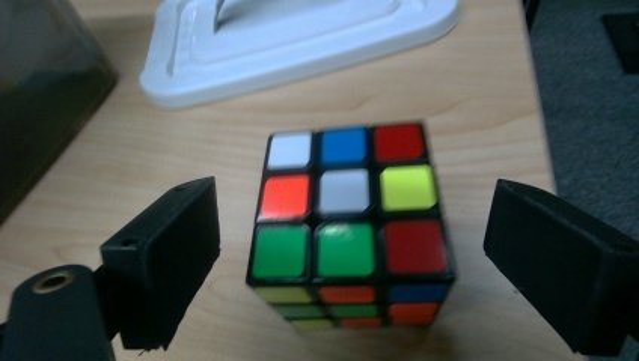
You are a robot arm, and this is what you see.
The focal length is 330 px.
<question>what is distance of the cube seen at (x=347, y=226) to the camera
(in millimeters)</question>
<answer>92 millimeters</answer>
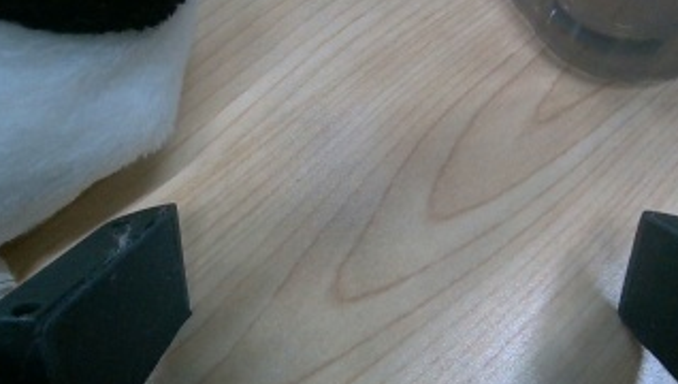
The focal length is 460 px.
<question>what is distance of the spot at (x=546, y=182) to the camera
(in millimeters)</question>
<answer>108 millimeters</answer>
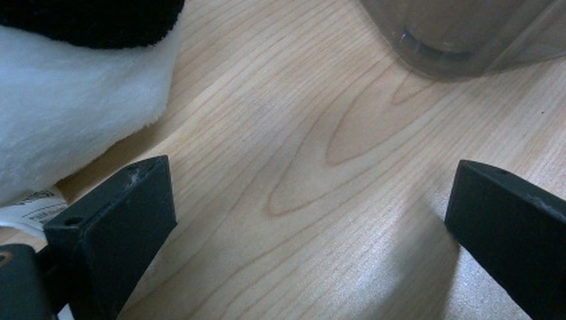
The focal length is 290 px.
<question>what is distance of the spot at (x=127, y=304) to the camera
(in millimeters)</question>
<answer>85 millimeters</answer>
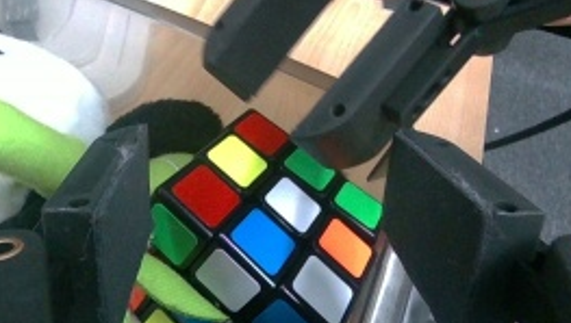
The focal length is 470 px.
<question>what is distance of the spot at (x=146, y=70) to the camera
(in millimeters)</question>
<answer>195 millimeters</answer>
